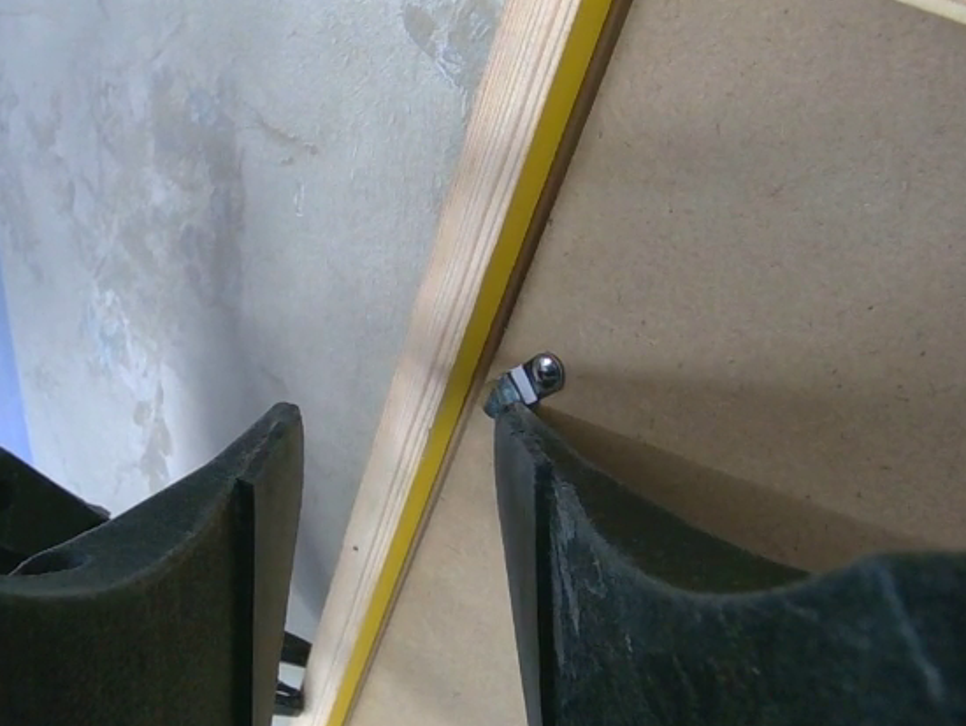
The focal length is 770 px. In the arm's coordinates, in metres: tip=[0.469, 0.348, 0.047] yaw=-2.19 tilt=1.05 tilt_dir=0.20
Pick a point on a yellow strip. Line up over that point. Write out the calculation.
Yellow strip: pixel (468, 352)
Spot straight below the gripper: (447, 404)
Error right in the picture ≈ 0.004 m
Error up in the picture ≈ 0.012 m
Picture right, in the arm's axes = (cos(yaw), sin(yaw)) = (cos(-2.19), sin(-2.19)) = (-0.580, -0.814)
Picture up, in the arm's axes = (-sin(yaw), cos(yaw)) = (0.814, -0.580)
Move = error right × picture right + error up × picture up = 0.004 × (-0.580, -0.814) + 0.012 × (0.814, -0.580) = (0.007, -0.010) m
Goal = tip + move = (0.469, 0.348) + (0.007, -0.010) = (0.476, 0.338) m
Distance to move = √(0.007² + (-0.010)²) = 0.012 m
Lined up to begin with (within 0.02 m)? 0.012 < 0.02, so yes
